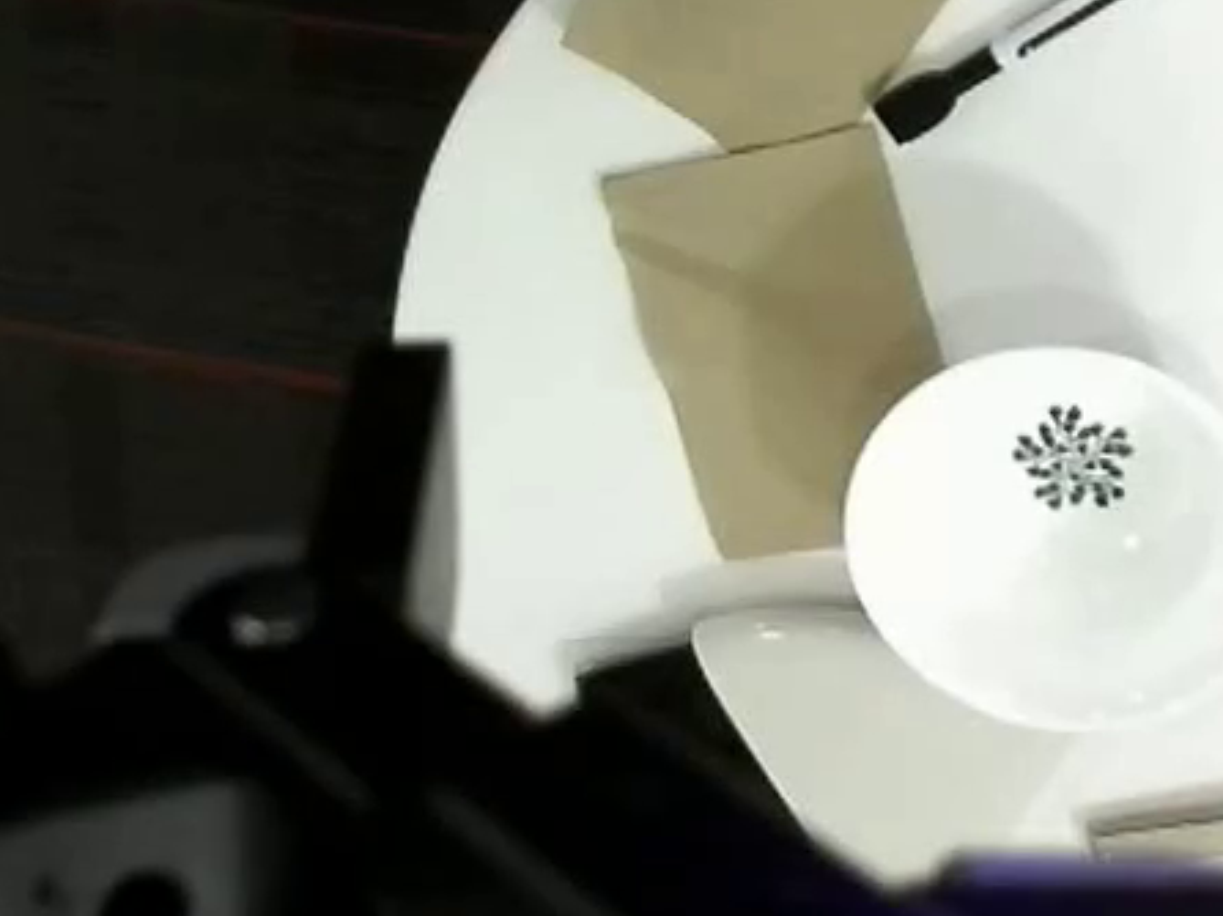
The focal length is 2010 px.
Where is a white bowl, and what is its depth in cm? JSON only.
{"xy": [1068, 549], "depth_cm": 72.6}
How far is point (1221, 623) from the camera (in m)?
0.684
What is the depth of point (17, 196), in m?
1.593
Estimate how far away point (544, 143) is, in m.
0.736
